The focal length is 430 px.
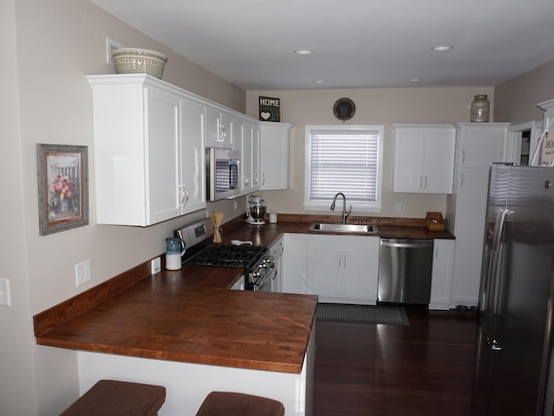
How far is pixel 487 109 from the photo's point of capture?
15.2ft

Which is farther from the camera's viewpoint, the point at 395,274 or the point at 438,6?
the point at 395,274

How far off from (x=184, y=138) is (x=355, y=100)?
3.09 metres

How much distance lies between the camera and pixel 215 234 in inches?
159

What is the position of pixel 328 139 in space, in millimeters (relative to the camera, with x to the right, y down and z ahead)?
(658, -867, 5400)

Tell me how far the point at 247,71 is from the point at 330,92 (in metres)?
1.43

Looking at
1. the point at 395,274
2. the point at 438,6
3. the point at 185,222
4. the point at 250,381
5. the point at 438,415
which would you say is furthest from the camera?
the point at 395,274

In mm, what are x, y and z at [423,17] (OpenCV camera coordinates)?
(857, -1119, 2480)

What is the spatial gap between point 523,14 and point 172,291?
262 cm

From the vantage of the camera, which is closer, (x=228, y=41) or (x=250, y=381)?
(x=250, y=381)

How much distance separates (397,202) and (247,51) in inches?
113

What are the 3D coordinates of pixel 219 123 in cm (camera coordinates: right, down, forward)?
(-45, -66, 332)

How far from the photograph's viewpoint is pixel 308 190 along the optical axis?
5498 mm

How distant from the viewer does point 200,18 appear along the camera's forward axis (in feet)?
8.51

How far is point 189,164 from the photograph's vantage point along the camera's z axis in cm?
277

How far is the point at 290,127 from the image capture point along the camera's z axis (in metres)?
5.17

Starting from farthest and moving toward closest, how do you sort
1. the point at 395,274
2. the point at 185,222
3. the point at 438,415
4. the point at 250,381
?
the point at 395,274 → the point at 185,222 → the point at 438,415 → the point at 250,381

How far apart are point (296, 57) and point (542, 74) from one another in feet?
7.16

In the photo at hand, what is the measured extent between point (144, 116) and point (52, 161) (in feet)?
1.57

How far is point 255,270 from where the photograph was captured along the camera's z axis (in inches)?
128

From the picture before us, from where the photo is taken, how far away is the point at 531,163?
2.55m

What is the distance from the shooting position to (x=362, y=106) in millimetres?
5190
